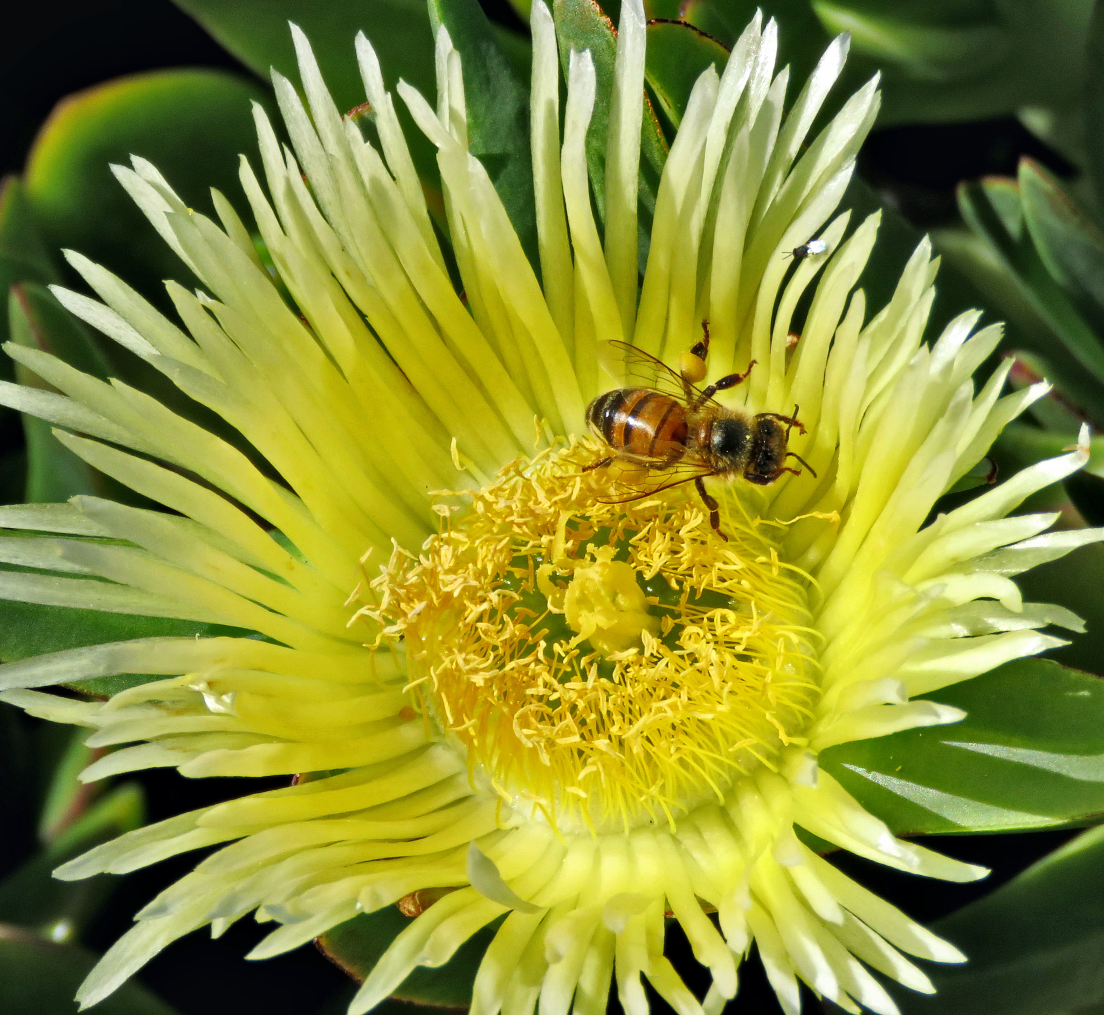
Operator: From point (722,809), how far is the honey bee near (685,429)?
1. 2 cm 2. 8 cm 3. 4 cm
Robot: 1
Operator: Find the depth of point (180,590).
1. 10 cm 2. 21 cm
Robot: 1
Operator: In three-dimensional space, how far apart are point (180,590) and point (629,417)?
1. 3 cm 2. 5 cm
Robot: 1
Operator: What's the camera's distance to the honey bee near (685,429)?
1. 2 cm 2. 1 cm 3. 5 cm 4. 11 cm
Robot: 4
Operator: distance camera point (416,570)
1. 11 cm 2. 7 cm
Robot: 1
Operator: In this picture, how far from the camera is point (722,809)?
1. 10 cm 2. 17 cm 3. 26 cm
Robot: 1
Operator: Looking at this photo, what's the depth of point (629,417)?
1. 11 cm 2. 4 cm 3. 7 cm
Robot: 1
